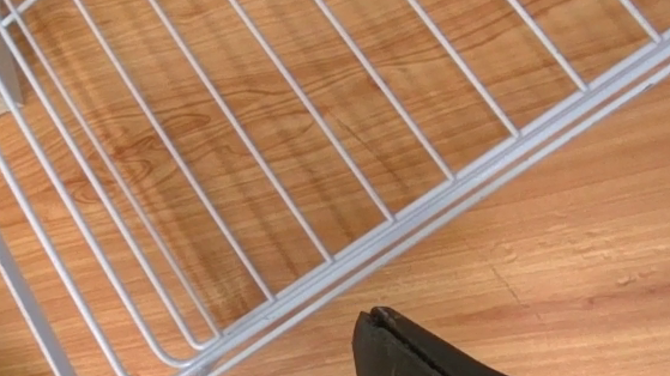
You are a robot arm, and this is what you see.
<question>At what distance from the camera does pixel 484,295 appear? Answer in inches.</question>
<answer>13.6 in</answer>
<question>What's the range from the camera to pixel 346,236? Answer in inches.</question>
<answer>14.1 in</answer>
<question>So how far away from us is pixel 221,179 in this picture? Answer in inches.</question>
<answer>14.6 in</answer>
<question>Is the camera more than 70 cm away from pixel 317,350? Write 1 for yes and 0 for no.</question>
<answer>0</answer>
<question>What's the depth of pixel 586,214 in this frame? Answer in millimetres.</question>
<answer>342 mm</answer>
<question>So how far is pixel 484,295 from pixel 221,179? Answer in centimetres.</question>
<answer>12.9 cm</answer>
